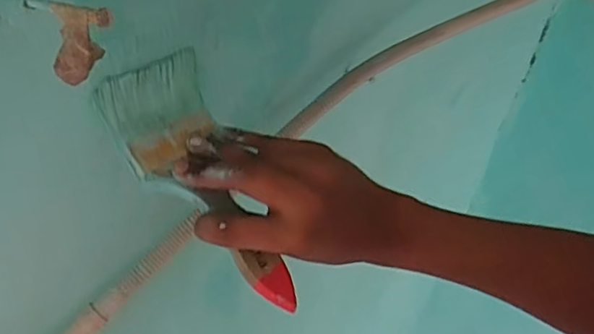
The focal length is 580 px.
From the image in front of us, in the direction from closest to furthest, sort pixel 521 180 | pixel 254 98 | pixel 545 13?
pixel 254 98 < pixel 545 13 < pixel 521 180

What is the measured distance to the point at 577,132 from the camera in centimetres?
99.6

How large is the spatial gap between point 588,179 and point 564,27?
0.321 m

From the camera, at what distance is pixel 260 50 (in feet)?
1.489

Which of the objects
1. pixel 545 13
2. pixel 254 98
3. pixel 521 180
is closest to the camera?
pixel 254 98

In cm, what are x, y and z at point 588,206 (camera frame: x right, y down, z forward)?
(55.3, 7.5, 110.3)

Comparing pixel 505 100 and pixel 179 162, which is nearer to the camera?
pixel 179 162

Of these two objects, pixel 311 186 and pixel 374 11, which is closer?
pixel 311 186

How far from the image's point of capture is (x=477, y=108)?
1.089 metres

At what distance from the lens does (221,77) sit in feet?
1.446

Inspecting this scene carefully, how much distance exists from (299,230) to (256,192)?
0.114 ft

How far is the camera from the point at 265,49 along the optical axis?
0.458 m

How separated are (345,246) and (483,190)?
89.9cm

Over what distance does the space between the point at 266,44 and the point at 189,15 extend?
3.25 inches

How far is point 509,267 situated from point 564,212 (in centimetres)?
82.1

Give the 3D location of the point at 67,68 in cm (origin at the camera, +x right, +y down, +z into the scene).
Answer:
(-10.7, -4.6, 27.1)

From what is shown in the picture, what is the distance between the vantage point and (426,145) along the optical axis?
1.195 metres

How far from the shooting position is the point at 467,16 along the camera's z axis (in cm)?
58.2

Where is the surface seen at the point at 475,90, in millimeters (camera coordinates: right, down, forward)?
(326, -139, 1059)

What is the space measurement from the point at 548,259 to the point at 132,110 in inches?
12.04

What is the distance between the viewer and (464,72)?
1056mm

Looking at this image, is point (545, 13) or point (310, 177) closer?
point (310, 177)

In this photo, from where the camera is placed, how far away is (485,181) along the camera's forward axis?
1180mm
